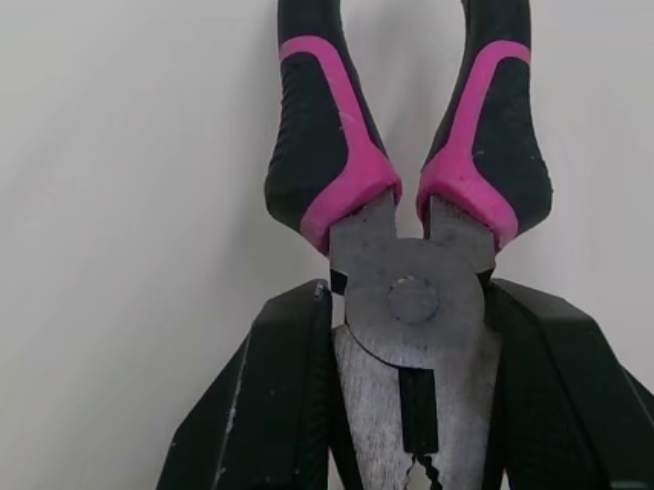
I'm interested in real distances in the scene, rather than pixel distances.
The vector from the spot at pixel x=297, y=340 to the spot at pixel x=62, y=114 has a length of 4.0 in.
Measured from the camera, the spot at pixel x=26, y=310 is 4.9 in away.
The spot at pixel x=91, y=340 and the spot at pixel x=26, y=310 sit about 0.6 in from each other.
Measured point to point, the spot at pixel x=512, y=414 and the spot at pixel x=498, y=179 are 1.5 in apart.
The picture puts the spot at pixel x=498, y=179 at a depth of 3.8 in.
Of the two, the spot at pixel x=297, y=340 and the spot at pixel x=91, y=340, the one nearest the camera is the spot at pixel x=297, y=340.
